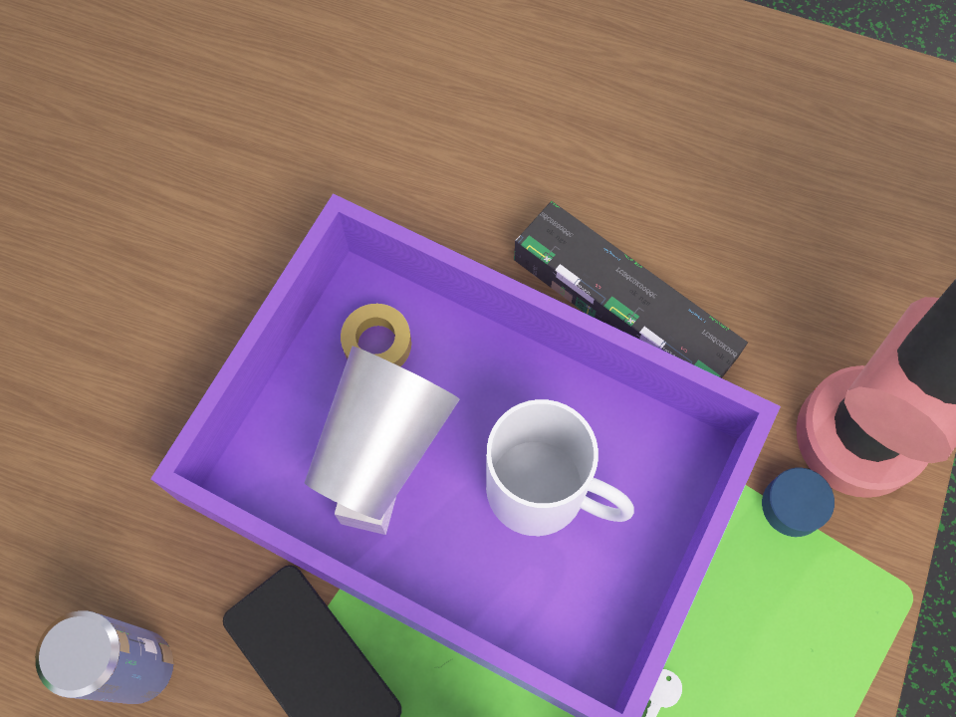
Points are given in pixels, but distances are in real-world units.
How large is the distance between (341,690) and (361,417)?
0.209 m

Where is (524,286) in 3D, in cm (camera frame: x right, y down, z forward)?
(3.5, -5.5, 81.6)

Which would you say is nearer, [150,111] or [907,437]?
[907,437]

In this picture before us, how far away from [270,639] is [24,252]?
0.398 metres

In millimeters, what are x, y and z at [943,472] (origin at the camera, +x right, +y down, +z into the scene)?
(368, 90, 843)

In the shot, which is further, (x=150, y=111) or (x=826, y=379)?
(x=150, y=111)

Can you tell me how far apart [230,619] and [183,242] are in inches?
12.74

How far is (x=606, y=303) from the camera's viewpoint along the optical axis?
851mm

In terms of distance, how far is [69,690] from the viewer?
2.171 ft

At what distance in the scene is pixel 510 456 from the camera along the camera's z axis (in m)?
0.841

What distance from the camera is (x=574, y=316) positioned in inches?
31.80

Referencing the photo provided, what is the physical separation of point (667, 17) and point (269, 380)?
496 millimetres

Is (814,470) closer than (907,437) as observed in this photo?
No

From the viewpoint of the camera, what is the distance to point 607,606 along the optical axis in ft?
2.642

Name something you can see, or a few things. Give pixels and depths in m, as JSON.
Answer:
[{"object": "mug", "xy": [546, 470], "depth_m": 0.837}]

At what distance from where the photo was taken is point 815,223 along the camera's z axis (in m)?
0.917

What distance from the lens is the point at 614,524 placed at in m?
0.827

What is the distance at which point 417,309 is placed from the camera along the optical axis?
888 millimetres
